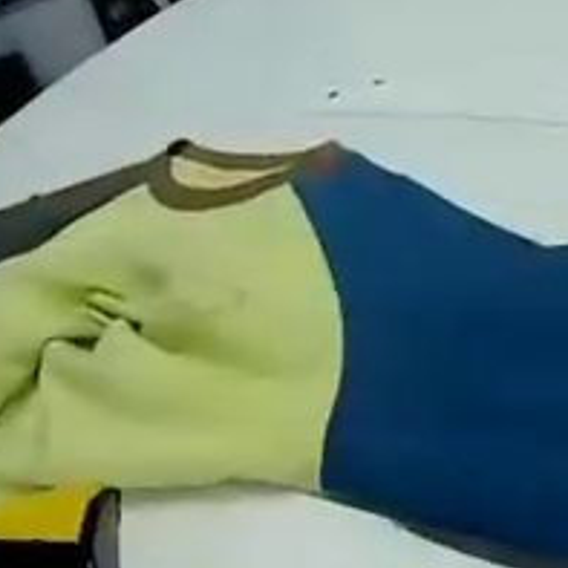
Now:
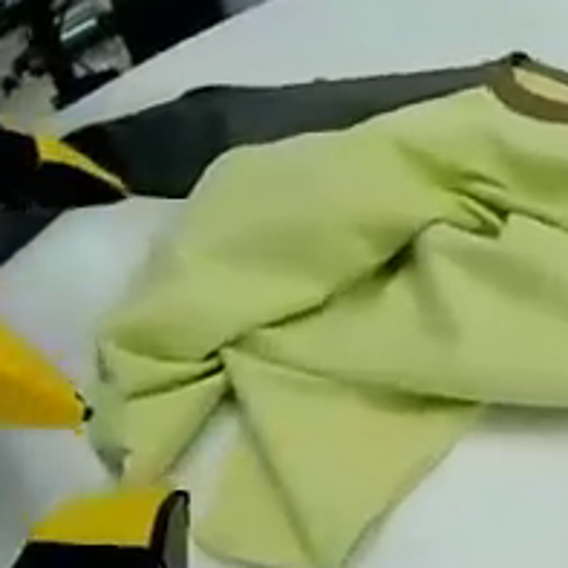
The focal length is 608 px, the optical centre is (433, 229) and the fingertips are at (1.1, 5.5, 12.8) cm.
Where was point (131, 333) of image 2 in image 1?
out of view
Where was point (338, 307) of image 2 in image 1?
[1, 419]
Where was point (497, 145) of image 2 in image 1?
[122, 253]
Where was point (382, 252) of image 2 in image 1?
[28, 368]
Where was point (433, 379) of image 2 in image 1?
[41, 474]
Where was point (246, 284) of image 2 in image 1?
out of view
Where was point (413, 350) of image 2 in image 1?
[27, 454]
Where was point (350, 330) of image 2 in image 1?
[4, 438]
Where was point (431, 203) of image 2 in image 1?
[57, 322]
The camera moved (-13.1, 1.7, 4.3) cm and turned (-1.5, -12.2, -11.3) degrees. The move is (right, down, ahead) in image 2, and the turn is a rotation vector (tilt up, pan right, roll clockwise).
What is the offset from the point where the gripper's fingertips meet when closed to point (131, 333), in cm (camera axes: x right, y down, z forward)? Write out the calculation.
Match in image 1: out of view, so can't triangulate
Depth: about 19.6 cm
Right of the camera: about -10.8 cm
Down from the camera: about 3.7 cm
From the fingertips = (right, down, depth) - fingertips = (-10.8, 3.7, 19.6) - (1.1, 5.5, 12.8) = (-11.9, -1.8, 6.8) cm
Would the fingertips close on that exact spot? no
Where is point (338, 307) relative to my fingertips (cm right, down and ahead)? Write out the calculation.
Match in image 1: (1, 419)
Lens distortion: too large to triangulate
Depth: about 22.2 cm
Right of the camera = (x - centre x) * depth / focal length = (338 - 433) * 22.2 / 608 = -3.5 cm
Down from the camera = (y - centre y) * depth / focal length = (307 - 229) * 22.2 / 608 = 2.8 cm
From the fingertips = (right, down, depth) - fingertips = (-3.5, 2.8, 22.2) - (1.1, 5.5, 12.8) = (-4.6, -2.7, 9.4) cm
Would the fingertips close on that exact spot? no
